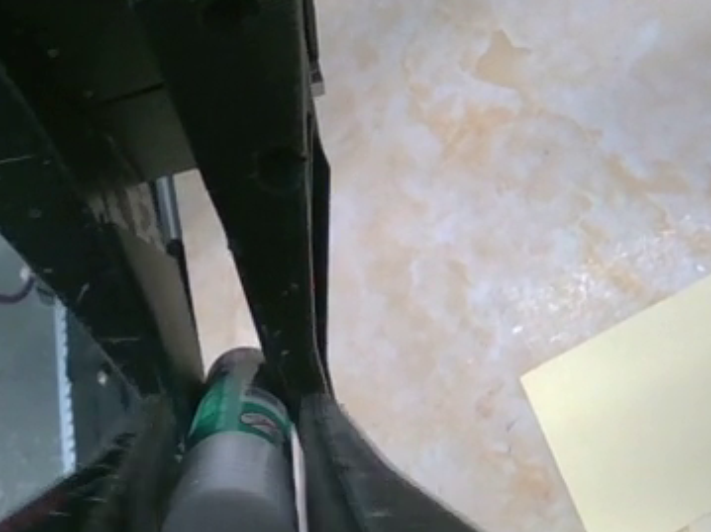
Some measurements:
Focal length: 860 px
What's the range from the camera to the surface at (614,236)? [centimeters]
41 centimeters
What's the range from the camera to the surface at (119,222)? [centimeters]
16 centimeters
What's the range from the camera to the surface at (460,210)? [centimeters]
47 centimeters
